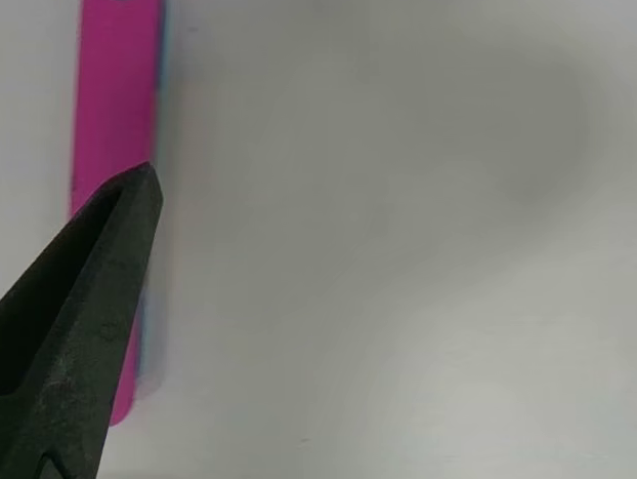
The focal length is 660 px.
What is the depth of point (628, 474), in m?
0.201
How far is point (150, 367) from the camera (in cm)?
19.5
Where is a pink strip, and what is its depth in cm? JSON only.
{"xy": [121, 21], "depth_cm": 17.0}
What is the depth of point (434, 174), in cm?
18.8
